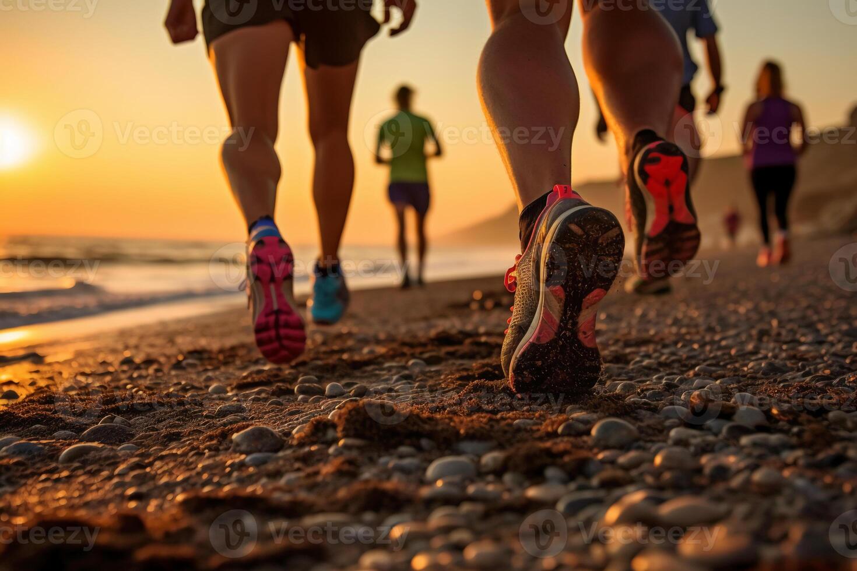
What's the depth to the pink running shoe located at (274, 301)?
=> 146.1 centimetres
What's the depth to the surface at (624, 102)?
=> 150.9 centimetres
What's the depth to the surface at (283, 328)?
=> 145.7 centimetres
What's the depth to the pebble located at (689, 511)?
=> 84.8 centimetres
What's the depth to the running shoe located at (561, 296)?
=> 114.8 centimetres
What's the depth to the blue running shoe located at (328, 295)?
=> 198.3 centimetres
